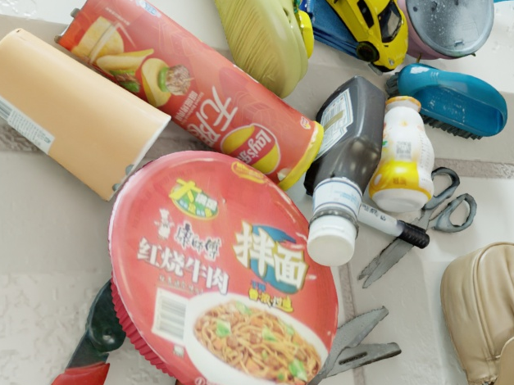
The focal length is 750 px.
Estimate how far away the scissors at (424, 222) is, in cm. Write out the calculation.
Edge pixels: (450, 168), (365, 288)
Real span parallel to the image plane: about 14.4 cm
Span in the image = sqrt((450 - 365)^2 + (288 - 168)^2) = 147 px
Depth = focal length * real span / span in the image = 750 * 14.4 / 147 = 73.5 cm
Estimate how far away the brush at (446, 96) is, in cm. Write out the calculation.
Edge pixels: (390, 76), (506, 124)
Real span parallel to the image plane: about 13.0 cm
Span in the image = sqrt((506 - 390)^2 + (124 - 76)^2) = 126 px
Depth = focal length * real span / span in the image = 750 * 13.0 / 126 = 77.4 cm
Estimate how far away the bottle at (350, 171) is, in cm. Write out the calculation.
Edge pixels: (359, 76), (325, 265)
Real span parallel to the image plane: about 16.2 cm
Span in the image = sqrt((359 - 325)^2 + (265 - 76)^2) = 192 px
Depth = focal length * real span / span in the image = 750 * 16.2 / 192 = 63.3 cm
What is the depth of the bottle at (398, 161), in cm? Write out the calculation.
Edge pixels: (416, 99), (392, 213)
Real span parallel to the image plane: about 11.2 cm
Span in the image = sqrt((416 - 392)^2 + (213 - 99)^2) = 116 px
Depth = focal length * real span / span in the image = 750 * 11.2 / 116 = 72.4 cm
